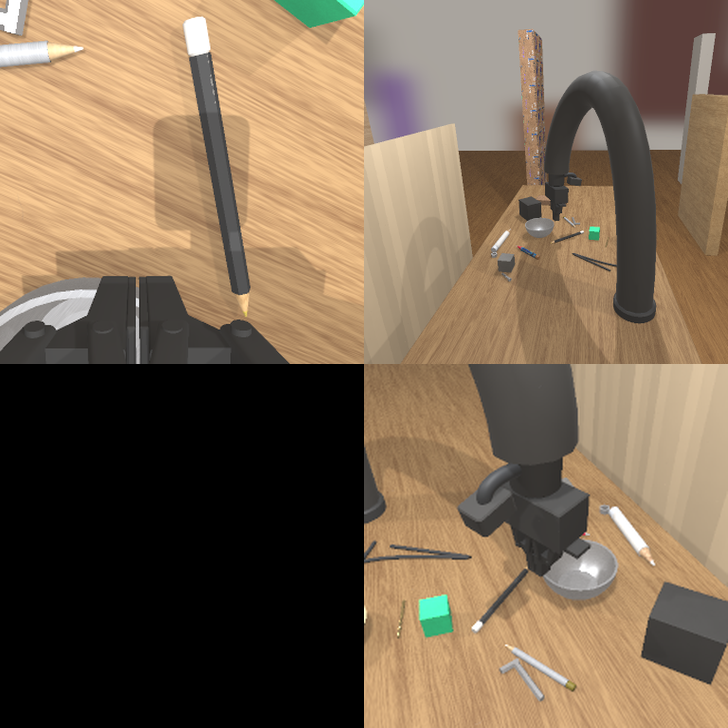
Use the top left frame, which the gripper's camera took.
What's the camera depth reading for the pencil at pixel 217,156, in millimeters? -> About 163 mm.
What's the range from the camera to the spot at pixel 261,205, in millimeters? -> About 181 mm.
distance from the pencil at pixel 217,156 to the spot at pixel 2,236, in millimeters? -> About 97 mm.
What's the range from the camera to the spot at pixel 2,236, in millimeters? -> About 164 mm.
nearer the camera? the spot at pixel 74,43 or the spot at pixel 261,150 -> The spot at pixel 74,43.
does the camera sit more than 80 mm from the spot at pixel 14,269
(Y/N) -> Y.
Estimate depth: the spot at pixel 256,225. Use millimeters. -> About 183 mm.
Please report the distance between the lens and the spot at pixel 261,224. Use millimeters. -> About 183 mm.
